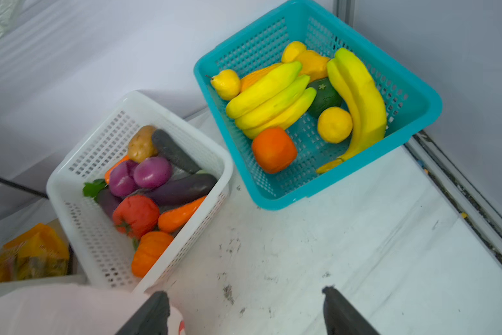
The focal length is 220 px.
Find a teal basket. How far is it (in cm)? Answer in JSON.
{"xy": [300, 21], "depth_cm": 43.6}
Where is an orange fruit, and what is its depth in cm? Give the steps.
Location: (275, 151)
Edges: (261, 132), (285, 168)
Size in pixels = sqrt((285 - 261)**2 + (168 - 132)**2) = 43 px
Actual size ~ 7.0 cm
Distance from the camera = focal length * actual size / size in pixels = 220 * 7.0 / 43 = 35.8 cm
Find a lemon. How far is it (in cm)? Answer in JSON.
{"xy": [335, 125], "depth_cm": 35.3}
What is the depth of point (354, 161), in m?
0.26
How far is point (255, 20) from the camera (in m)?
0.44
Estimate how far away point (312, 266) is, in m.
0.33
